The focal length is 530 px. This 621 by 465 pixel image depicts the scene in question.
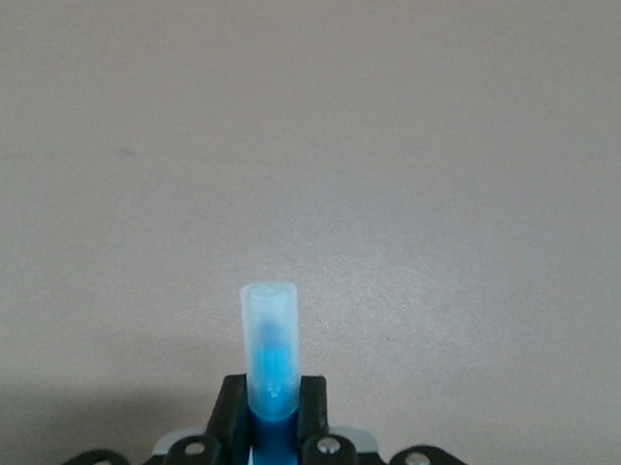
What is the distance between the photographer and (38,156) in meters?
0.270

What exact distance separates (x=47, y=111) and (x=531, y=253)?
27.5cm

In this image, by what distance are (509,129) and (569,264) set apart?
86mm

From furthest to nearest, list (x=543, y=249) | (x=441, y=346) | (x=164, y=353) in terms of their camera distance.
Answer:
(x=543, y=249) → (x=441, y=346) → (x=164, y=353)

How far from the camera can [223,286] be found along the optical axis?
27.0 centimetres

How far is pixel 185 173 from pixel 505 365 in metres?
0.198

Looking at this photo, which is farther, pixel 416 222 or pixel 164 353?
pixel 416 222

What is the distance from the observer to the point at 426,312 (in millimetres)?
282

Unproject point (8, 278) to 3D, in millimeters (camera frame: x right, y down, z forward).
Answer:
(-146, 22, 256)

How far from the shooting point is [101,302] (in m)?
0.259

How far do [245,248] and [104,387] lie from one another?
0.094 metres

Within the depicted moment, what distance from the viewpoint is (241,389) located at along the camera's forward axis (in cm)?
15.3

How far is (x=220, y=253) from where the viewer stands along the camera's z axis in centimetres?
27.3

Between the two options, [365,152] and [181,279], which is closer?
[181,279]

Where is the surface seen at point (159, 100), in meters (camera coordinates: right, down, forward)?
(-0.082, -0.072, 0.286)

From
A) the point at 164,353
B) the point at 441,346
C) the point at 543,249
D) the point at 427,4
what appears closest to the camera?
the point at 164,353

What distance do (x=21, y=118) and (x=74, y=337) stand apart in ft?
0.387

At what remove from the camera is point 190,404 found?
0.256 metres

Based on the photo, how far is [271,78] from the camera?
29.8cm

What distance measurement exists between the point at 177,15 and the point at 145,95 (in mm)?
53

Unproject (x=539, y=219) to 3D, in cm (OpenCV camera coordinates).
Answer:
(13.1, -0.8, 30.3)

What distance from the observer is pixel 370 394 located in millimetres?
269

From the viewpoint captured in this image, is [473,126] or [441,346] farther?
[473,126]
